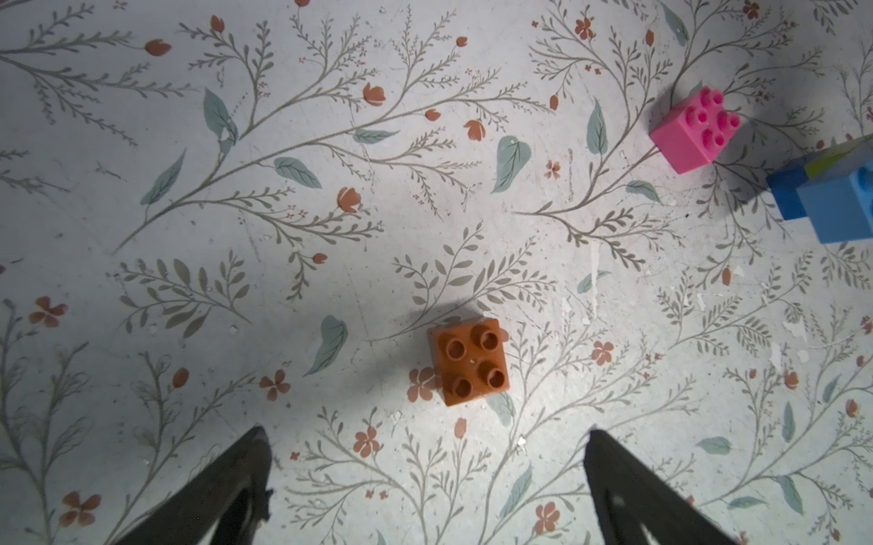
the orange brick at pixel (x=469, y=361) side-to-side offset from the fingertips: 0.015 m to the right.
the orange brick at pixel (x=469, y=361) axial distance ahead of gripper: 0.045 m.
